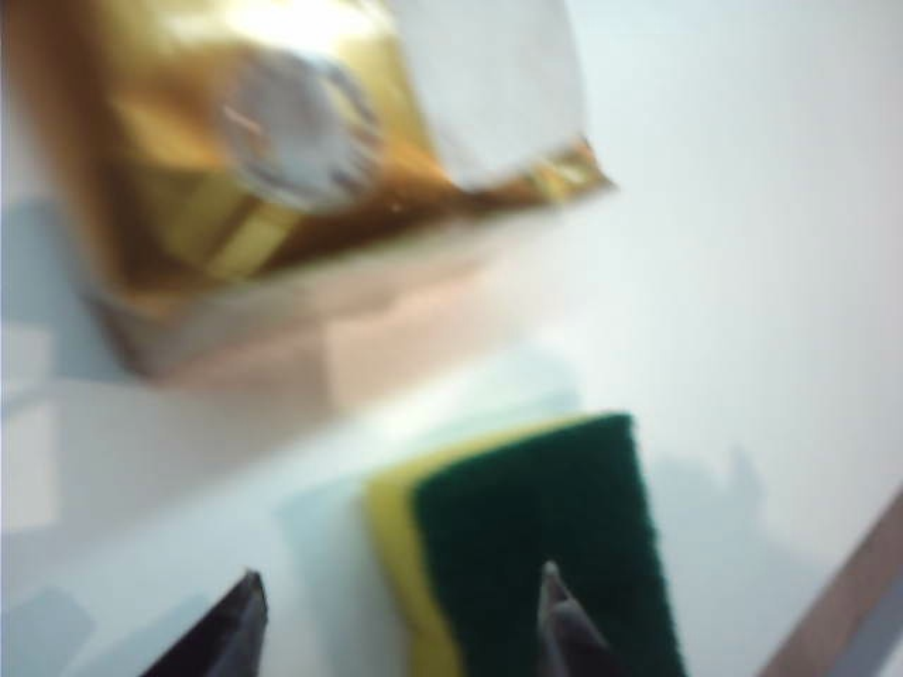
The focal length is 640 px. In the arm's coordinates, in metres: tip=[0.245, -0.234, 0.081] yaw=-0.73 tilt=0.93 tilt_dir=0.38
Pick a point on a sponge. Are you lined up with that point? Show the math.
Sponge: at (543, 535)
Going straight down, the gripper lands at: (284, 573)
Error right in the picture ≈ 0.052 m
Error up in the picture ≈ 0.010 m
Picture right, in the arm's axes = (cos(yaw), sin(yaw)) = (cos(-0.73), sin(-0.73)) = (0.745, -0.667)
Picture up, in the arm's axes = (-sin(yaw), cos(yaw)) = (0.667, 0.745)
Move = error right × picture right + error up × picture up = 0.052 × (0.745, -0.667) + 0.010 × (0.667, 0.745) = (0.045, -0.027) m
Goal = tip + move = (0.245, -0.234) + (0.045, -0.027) = (0.290, -0.261) m
Length of the move = √(0.045² + (-0.027)²) = 0.052 m
Lined up (within 0.02 m)? 0.052 ≥ 0.02, so no
